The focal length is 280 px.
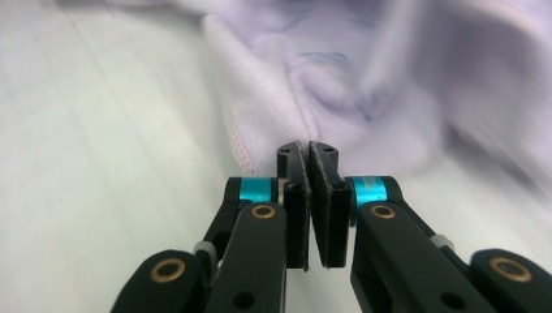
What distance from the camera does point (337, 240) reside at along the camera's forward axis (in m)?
0.08

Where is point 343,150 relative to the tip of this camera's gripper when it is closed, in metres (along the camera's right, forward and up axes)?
(0.019, 0.006, 0.009)

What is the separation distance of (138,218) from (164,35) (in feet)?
0.39

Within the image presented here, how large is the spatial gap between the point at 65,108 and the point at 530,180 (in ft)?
0.78

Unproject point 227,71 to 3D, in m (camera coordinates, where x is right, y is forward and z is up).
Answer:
(-0.023, 0.135, 0.041)

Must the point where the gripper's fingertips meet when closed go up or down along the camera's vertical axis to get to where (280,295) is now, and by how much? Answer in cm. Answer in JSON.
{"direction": "down", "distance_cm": 1.7}

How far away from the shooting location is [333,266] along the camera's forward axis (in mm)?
83

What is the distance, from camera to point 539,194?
124 mm

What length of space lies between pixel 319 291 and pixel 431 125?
3.45 inches

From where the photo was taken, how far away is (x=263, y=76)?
0.13 m

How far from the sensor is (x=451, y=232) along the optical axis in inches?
4.66

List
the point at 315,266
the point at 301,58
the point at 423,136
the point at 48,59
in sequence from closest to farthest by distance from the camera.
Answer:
the point at 315,266, the point at 423,136, the point at 301,58, the point at 48,59

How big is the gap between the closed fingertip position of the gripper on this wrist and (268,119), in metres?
0.03

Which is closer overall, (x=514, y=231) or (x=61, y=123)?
(x=514, y=231)

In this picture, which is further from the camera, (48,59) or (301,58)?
(48,59)

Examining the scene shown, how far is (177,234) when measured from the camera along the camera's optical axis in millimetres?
123

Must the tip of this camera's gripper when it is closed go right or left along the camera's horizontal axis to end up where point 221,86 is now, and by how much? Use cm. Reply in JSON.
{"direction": "left", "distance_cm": 3.6}

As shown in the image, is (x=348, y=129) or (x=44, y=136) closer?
(x=348, y=129)

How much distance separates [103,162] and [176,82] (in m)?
0.06

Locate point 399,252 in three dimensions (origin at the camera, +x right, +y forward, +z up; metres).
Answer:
(0.025, 0.056, -0.019)

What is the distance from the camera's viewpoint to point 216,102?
15.5 cm

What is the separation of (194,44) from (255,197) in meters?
0.13

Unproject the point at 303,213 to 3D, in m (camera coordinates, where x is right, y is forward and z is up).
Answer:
(0.008, 0.079, -0.016)

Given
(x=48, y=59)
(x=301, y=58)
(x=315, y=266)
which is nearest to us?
(x=315, y=266)

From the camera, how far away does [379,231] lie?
0.06 m

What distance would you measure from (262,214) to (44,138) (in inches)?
5.70

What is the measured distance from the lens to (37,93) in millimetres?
163
